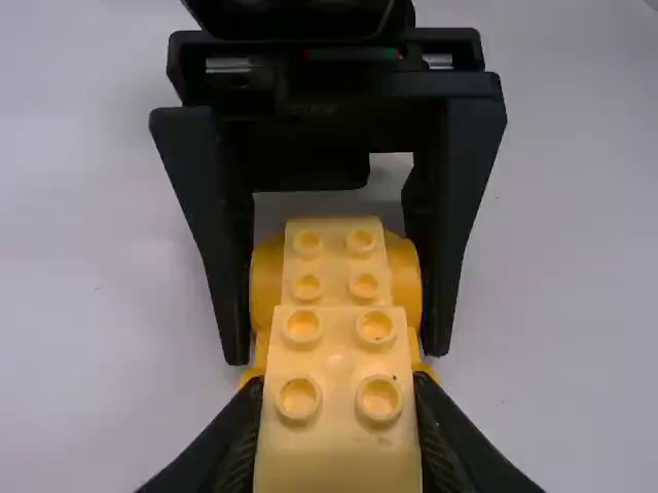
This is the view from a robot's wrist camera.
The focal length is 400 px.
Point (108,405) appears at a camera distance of 133mm.
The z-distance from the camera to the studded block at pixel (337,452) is 76mm.
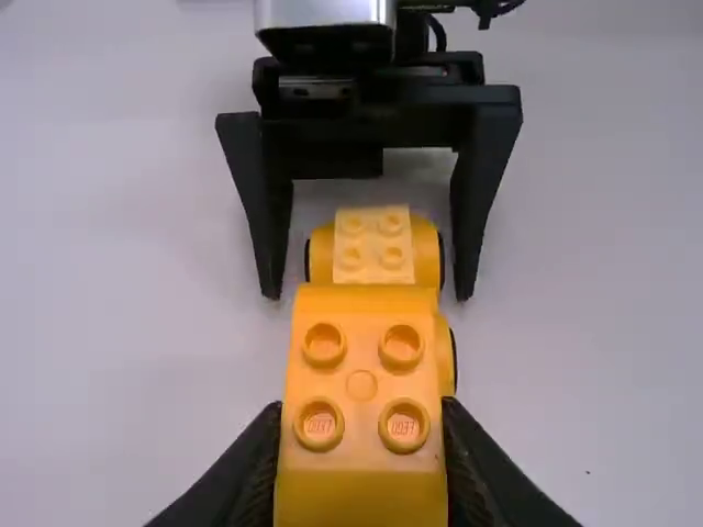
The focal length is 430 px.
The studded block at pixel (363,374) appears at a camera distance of 89mm.
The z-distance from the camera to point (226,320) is 203mm.
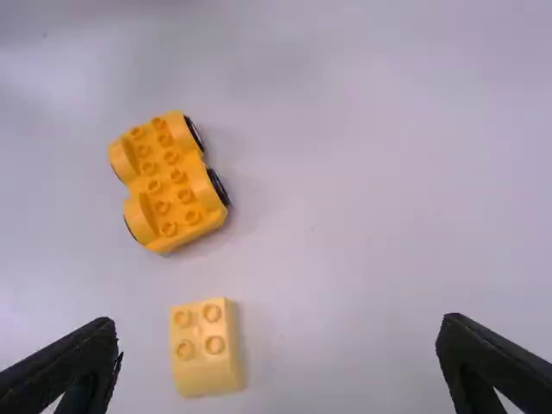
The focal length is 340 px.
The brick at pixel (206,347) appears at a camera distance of 168mm.
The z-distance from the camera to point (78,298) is 211mm.
